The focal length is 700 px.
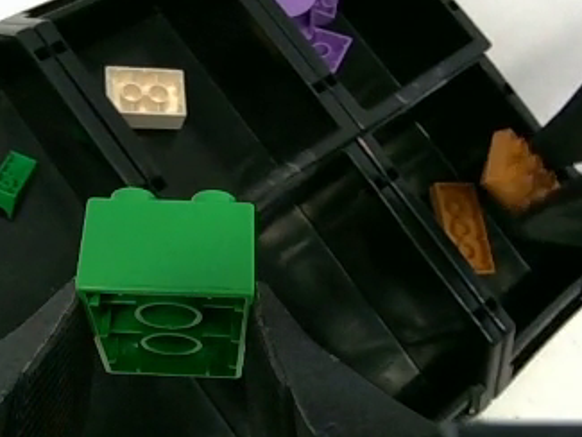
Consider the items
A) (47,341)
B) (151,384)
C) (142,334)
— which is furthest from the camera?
(151,384)

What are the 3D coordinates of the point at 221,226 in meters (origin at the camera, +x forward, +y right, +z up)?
(0.131, -0.013, -0.001)

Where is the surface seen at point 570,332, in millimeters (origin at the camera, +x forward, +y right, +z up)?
(515, 192, -79)

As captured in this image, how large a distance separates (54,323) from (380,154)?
12.07 inches

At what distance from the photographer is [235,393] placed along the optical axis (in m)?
0.392

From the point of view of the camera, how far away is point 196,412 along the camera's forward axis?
1.290 feet

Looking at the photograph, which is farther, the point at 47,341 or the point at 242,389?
the point at 242,389

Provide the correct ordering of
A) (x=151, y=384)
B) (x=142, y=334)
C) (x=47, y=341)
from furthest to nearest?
(x=151, y=384) > (x=142, y=334) > (x=47, y=341)

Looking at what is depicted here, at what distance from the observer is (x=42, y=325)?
0.110 metres

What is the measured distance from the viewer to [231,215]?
0.435ft

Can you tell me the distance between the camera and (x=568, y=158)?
1.304ft

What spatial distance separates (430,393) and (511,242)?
136 millimetres

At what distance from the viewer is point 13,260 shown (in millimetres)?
378

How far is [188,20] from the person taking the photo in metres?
0.444

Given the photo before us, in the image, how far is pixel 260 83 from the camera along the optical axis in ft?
1.394

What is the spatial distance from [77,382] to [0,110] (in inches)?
12.76

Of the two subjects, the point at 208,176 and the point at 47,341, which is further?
the point at 208,176

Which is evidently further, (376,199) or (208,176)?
(208,176)

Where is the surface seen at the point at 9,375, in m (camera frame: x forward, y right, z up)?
(0.089, -0.037, -0.021)

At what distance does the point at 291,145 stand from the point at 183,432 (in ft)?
0.591

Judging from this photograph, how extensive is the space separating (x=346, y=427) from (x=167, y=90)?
1.201 ft

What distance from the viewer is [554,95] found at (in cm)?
58.2

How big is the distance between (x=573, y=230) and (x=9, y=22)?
314 mm
